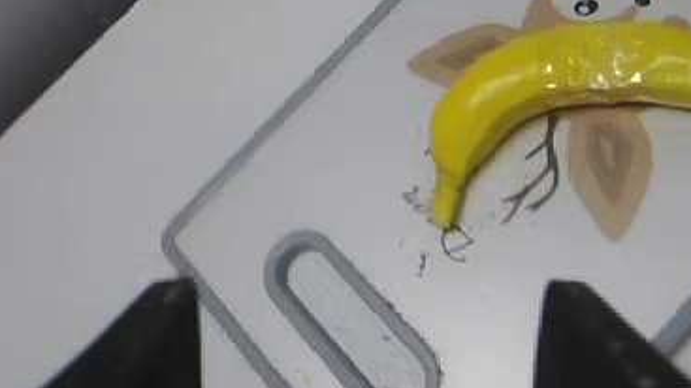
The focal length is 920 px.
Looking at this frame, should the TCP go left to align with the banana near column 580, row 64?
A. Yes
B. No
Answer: B
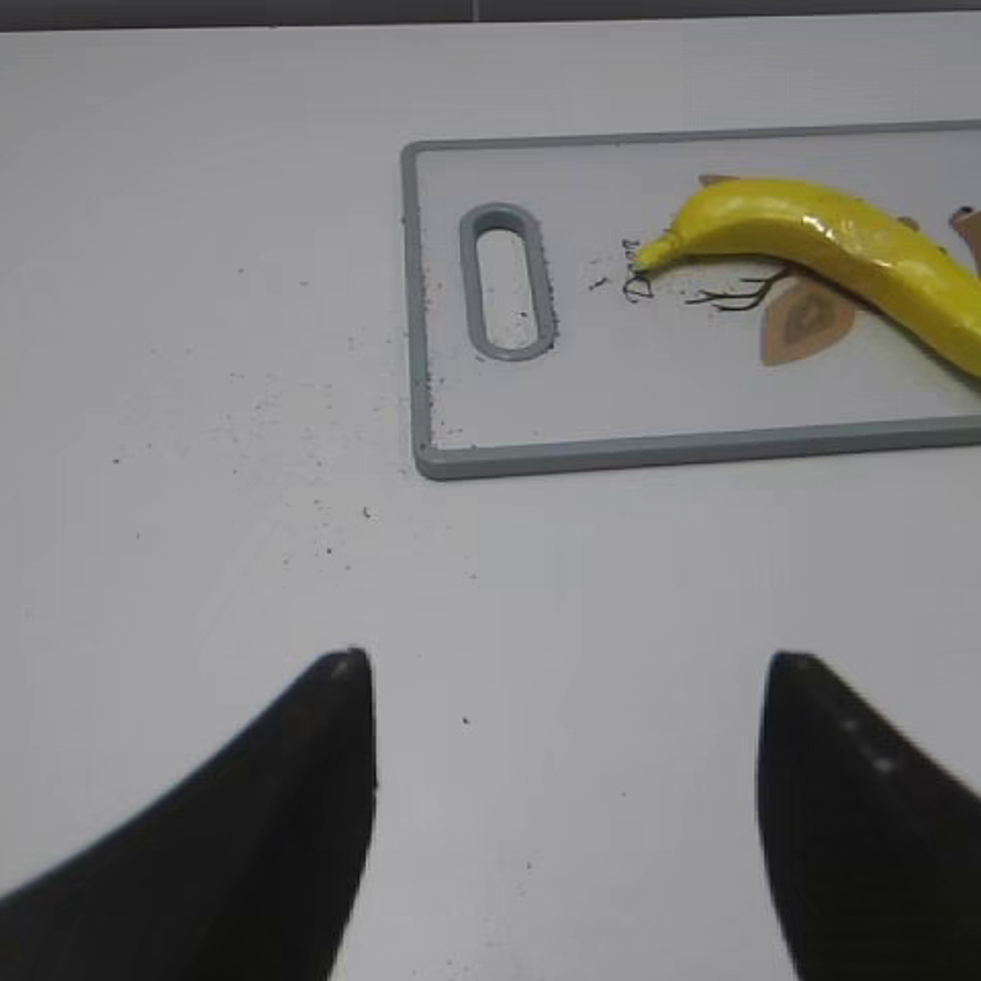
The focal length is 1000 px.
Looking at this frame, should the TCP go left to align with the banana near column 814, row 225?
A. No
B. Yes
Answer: A
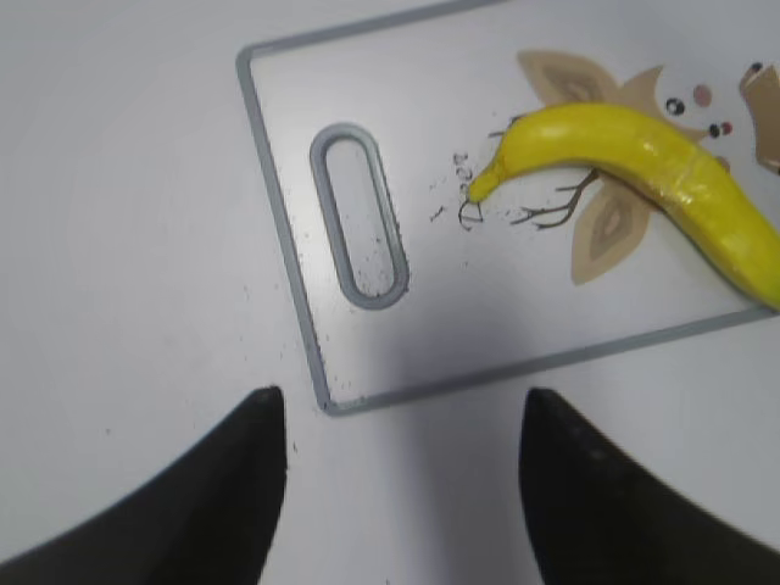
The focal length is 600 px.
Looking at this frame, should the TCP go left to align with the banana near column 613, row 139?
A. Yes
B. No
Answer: B
